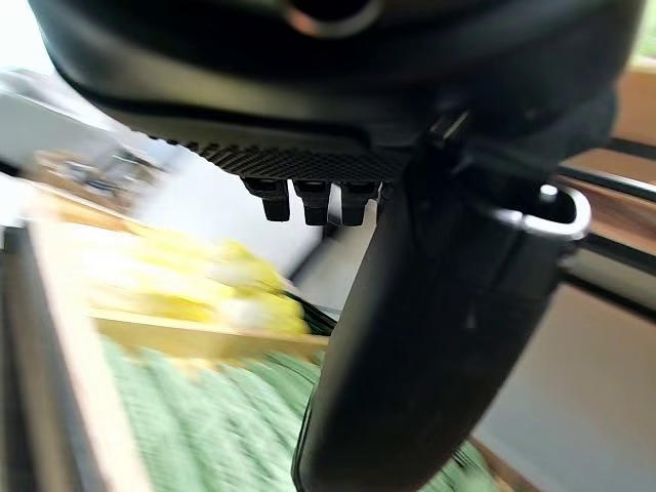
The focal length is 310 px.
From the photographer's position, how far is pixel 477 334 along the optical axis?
0.171ft

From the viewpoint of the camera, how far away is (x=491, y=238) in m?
0.048

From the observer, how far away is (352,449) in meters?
0.068

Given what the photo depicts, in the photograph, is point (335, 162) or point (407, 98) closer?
point (407, 98)

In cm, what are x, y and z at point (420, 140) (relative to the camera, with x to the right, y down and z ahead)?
(1.3, -2.1, 5.4)

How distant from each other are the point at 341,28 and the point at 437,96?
0.66 inches

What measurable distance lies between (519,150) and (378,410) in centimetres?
5.3

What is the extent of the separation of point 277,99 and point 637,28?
0.052m

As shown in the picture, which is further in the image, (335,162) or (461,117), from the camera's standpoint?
(335,162)

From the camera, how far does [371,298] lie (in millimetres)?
57

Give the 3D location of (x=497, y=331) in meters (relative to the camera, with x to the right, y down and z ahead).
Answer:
(0.026, 0.012, 0.052)

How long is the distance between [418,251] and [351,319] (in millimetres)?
21

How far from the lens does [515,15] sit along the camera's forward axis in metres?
0.040

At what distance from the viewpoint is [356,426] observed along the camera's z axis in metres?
0.065

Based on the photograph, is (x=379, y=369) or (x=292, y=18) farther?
(x=379, y=369)

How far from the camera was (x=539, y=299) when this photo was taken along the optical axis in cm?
5.0

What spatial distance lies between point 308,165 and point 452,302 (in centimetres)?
4.6

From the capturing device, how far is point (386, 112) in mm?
49

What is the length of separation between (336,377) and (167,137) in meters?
0.060

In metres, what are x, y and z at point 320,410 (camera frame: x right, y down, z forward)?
(-0.005, 0.034, 0.071)

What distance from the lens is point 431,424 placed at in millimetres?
60
